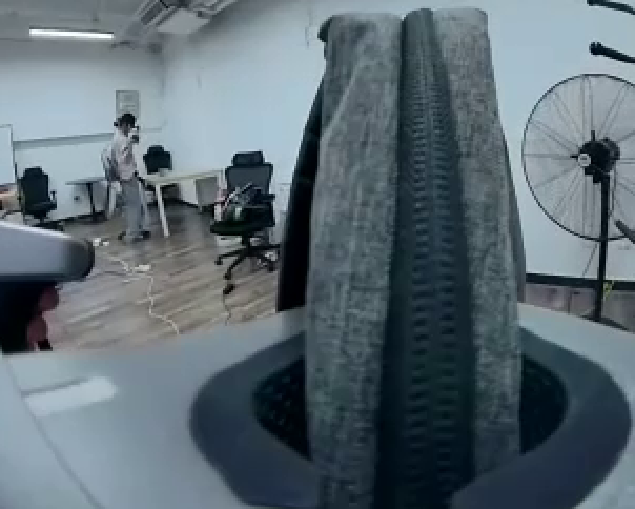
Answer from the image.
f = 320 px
Question: What is the distance between the camera and the point at column 209, row 192?
1) 3.08 metres 2) 4.95 metres 3) 12.83 metres 4) 7.97 metres
Answer: 2) 4.95 metres

Question: quick check: the point at column 160, row 146 or the point at column 566, row 163 closer to cam?
1) the point at column 566, row 163 2) the point at column 160, row 146
Answer: 1) the point at column 566, row 163

Question: Depth estimate for the point at column 265, row 17, please.
1) 1.73 metres 2) 4.78 metres 3) 2.88 metres
Answer: 3) 2.88 metres

Question: Is it the case that the point at column 556, row 297 is closer to the camera than the point at column 333, row 320?
1) Yes 2) No
Answer: 2) No

Question: depth from camera for the point at column 537, row 234
1) 1.81 metres 2) 0.91 metres 3) 0.46 metres
Answer: 1) 1.81 metres

Question: Can you estimate how far the point at column 556, row 297 is from the point at column 333, row 320?
1) 1.25 metres 2) 0.68 metres 3) 4.26 metres 4) 2.31 metres
Answer: 4) 2.31 metres

